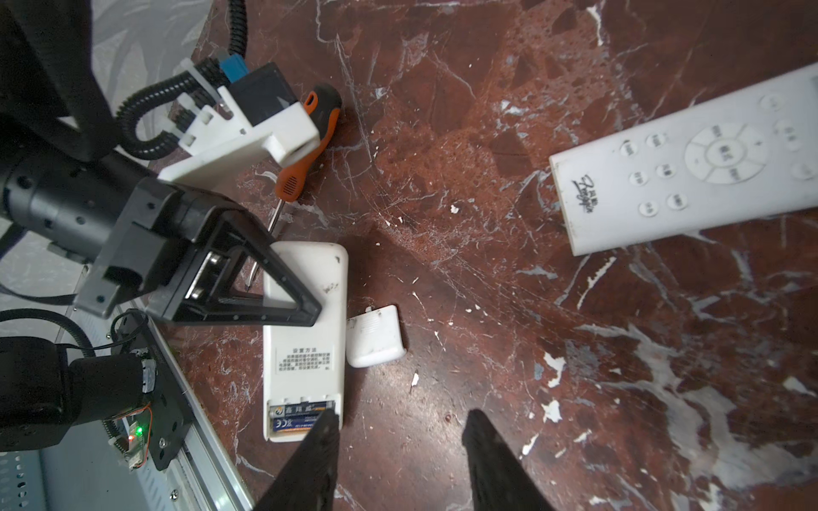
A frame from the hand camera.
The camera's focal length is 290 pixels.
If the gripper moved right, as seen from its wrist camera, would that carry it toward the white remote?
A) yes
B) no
A)
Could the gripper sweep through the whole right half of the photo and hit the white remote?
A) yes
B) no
A)
